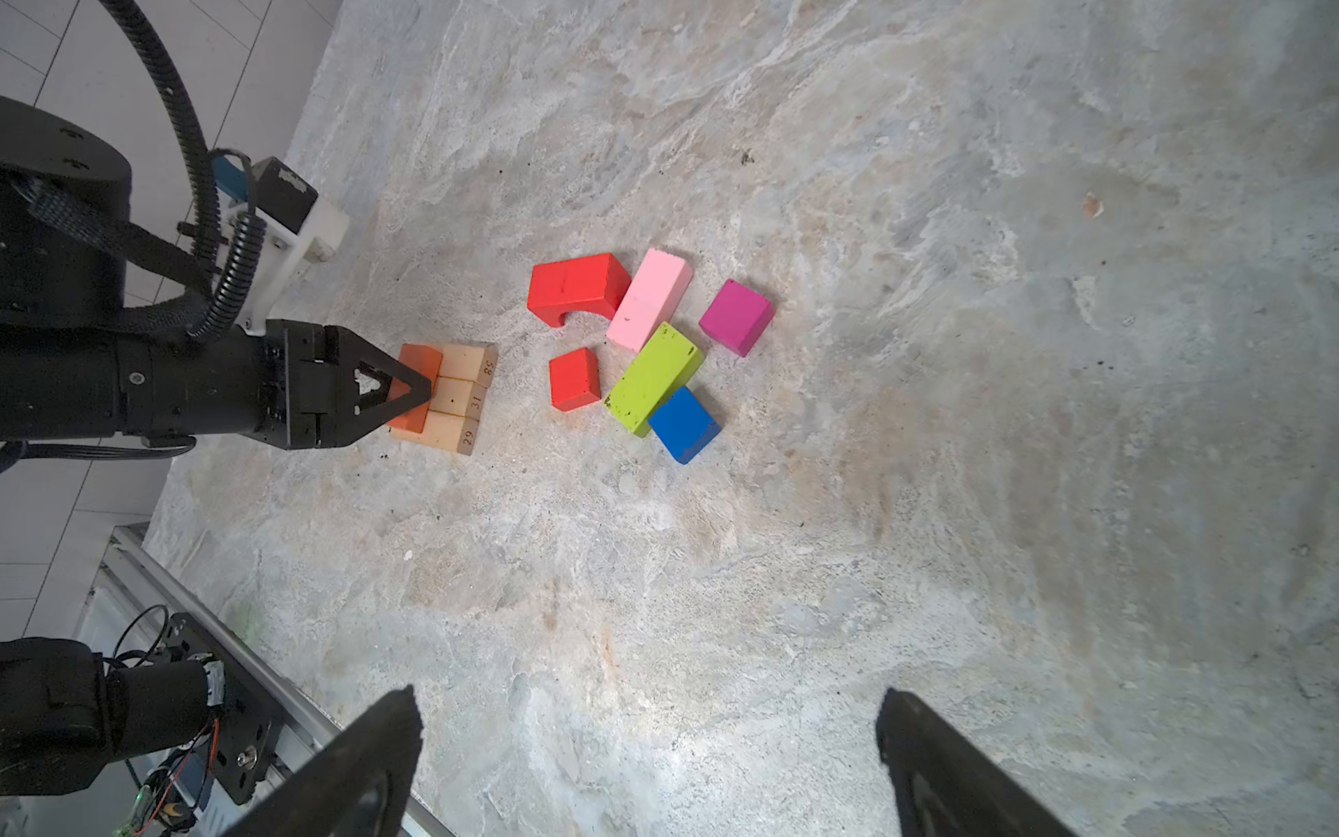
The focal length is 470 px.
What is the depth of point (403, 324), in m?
0.41
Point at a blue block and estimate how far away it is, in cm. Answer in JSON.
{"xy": [685, 425], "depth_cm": 26.5}
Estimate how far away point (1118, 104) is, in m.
0.22
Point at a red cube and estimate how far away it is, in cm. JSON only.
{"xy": [574, 370], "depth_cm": 30.6}
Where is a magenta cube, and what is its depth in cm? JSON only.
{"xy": [736, 318], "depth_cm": 26.4}
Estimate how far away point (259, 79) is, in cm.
58.8
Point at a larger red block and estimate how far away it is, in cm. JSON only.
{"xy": [588, 283], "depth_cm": 29.8}
